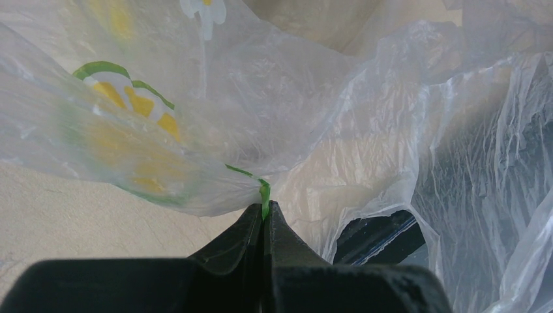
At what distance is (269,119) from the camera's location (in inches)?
9.49

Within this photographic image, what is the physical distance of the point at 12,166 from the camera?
7.57 inches

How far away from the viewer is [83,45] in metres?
0.19

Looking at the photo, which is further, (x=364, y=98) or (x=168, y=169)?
(x=364, y=98)

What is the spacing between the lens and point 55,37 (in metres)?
0.18

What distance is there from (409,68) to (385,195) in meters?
0.13

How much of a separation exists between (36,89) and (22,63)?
0.66 inches

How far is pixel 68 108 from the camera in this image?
0.20 m

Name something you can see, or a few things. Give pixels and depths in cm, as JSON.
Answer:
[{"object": "plastic bag", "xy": [274, 124], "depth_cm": 24.3}]

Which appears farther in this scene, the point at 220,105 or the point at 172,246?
the point at 172,246

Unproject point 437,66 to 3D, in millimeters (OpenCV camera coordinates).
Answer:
(151, -89, 268)

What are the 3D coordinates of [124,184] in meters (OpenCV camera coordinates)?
(-0.124, 0.020, 0.220)

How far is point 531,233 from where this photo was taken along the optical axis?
337 mm

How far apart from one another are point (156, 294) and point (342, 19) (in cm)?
23.0

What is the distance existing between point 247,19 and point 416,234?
29.9 centimetres

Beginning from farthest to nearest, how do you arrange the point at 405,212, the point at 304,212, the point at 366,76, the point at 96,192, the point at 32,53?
the point at 405,212
the point at 304,212
the point at 366,76
the point at 96,192
the point at 32,53

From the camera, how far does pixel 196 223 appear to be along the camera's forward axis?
0.25 metres

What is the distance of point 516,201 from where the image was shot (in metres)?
0.33
